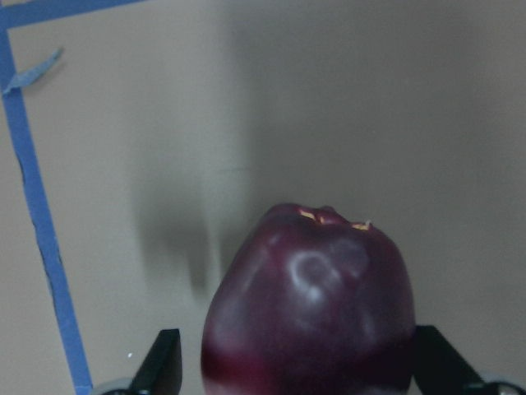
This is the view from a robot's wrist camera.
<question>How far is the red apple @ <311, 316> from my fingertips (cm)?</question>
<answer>3.0</answer>
